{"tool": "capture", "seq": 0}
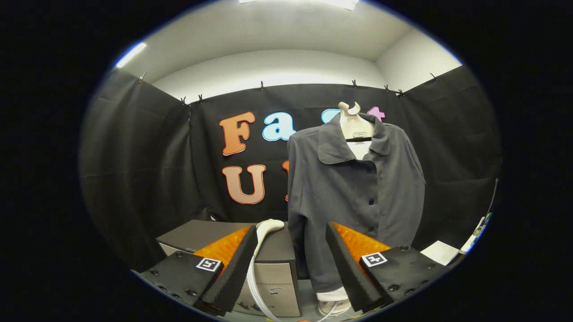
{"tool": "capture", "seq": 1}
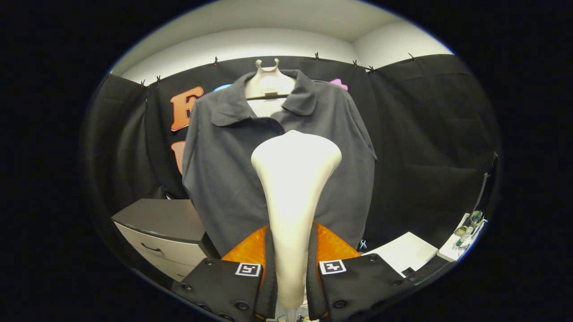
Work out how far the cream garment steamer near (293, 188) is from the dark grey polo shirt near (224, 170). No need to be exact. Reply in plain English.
Roughly 205 millimetres in a straight line.
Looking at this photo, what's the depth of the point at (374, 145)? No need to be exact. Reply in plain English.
It's about 1097 millimetres away.
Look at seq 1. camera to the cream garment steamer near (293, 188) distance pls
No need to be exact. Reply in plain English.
That's 126 millimetres.
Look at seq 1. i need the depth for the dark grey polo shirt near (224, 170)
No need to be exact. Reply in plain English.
276 millimetres.
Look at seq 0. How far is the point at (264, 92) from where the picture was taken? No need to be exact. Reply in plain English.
Maybe 1042 millimetres.
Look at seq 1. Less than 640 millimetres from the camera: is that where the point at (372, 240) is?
nope
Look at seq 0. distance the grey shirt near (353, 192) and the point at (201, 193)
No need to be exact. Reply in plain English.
My estimate is 1124 millimetres.
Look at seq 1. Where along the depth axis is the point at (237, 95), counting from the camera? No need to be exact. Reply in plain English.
That's 260 millimetres.
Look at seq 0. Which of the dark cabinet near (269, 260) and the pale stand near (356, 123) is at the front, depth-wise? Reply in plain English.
The dark cabinet, by the look of it.
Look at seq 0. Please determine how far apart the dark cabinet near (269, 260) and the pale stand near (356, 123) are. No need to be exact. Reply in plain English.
Roughly 549 millimetres in a straight line.
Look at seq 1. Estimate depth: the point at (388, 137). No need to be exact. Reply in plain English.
Depth: 1016 millimetres.
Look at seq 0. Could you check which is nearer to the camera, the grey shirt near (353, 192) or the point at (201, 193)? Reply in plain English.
the grey shirt near (353, 192)
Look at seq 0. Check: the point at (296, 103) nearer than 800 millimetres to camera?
nope
